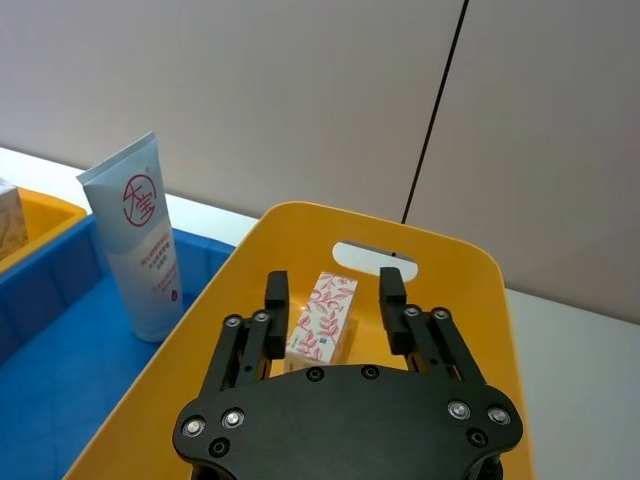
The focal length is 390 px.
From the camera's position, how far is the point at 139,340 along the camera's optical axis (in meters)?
0.355

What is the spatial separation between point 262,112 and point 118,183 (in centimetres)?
23.5

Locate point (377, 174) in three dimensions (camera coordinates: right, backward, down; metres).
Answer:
(0.064, -0.454, -0.073)

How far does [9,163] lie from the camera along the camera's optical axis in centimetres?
58.3

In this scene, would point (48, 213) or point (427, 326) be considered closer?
point (427, 326)

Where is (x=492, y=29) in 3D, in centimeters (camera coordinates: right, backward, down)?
(14.9, -34.0, -18.2)

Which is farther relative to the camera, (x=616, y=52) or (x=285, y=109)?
(x=285, y=109)

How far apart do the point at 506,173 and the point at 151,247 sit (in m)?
0.348

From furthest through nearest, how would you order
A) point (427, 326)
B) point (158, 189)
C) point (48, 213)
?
point (48, 213), point (158, 189), point (427, 326)

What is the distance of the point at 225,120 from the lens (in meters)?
0.474

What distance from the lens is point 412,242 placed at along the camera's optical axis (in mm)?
321

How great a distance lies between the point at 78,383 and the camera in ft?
1.050

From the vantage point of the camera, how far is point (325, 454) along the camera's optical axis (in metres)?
0.093

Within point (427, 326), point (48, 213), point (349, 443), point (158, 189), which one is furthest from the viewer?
point (48, 213)

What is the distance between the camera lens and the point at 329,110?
0.428 metres

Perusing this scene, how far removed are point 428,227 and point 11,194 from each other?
42.8cm

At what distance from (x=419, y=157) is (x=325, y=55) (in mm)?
145

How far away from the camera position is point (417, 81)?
0.384 metres

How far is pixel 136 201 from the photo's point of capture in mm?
271

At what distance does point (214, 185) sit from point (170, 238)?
236 mm

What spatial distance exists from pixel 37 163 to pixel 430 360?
0.680 meters

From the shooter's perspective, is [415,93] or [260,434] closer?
[260,434]

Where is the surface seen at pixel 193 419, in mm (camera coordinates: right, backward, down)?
(-36, -109, 51)
